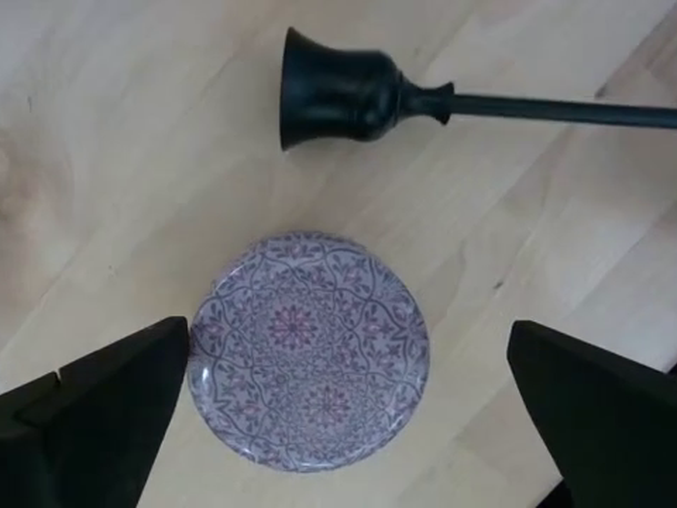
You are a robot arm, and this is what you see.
Q1. Which one is closer up, pixel 117,418 or pixel 481,230?
A1. pixel 117,418

Q2. Pixel 473,294 to pixel 78,383, how far, in inches?
A2. 5

Q3. Could you check which is nearer to the camera, pixel 473,294 or pixel 78,383?
A3. pixel 78,383

Q4. Find the depth of pixel 556,414. (Unit: inches)
A4. 4

Q5. Give the depth of pixel 554,436 relative to the camera. (Unit: inches)
A5. 4

